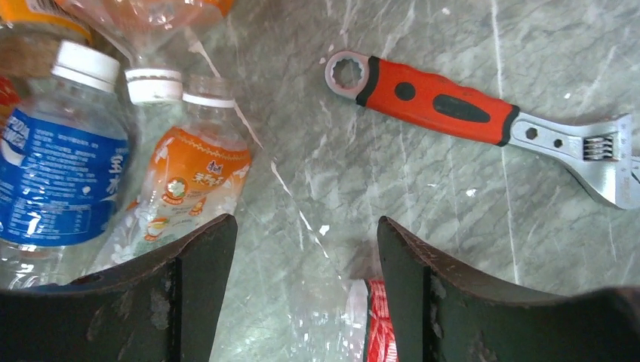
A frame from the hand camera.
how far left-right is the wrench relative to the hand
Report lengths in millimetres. right: 68
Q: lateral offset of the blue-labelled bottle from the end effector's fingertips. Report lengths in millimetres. left: 135
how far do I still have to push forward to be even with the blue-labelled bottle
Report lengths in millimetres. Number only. 47
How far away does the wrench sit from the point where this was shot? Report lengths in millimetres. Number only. 219
